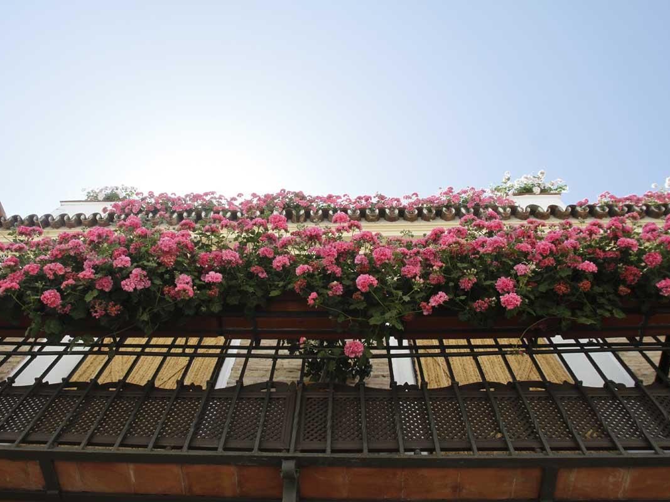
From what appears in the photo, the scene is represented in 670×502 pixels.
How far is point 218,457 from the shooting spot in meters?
2.25

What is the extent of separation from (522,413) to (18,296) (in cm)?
307

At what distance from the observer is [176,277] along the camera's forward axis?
8.03ft

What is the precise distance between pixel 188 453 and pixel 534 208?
5.55m

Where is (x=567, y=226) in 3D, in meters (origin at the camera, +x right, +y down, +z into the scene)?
(1.50, -0.16, 2.83)

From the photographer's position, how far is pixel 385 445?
2.33 metres

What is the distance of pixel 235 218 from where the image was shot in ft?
19.7

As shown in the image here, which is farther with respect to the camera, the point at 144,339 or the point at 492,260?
the point at 144,339

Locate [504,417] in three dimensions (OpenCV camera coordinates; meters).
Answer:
(0.98, 0.96, 2.51)

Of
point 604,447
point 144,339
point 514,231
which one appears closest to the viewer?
point 604,447

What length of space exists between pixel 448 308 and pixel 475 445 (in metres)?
0.77

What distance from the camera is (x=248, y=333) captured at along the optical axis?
8.98ft

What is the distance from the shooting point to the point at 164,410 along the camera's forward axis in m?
2.52

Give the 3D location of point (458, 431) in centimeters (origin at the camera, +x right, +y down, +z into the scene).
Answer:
(69, 101, 244)

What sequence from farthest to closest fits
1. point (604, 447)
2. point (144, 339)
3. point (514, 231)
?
point (144, 339), point (514, 231), point (604, 447)

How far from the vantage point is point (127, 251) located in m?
2.55

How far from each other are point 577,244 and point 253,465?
7.32ft

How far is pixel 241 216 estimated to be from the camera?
594 centimetres

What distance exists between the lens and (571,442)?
92.5 inches

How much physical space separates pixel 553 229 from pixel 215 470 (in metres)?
2.50

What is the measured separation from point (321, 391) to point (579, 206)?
4.84 meters

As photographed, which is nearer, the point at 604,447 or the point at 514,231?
the point at 604,447
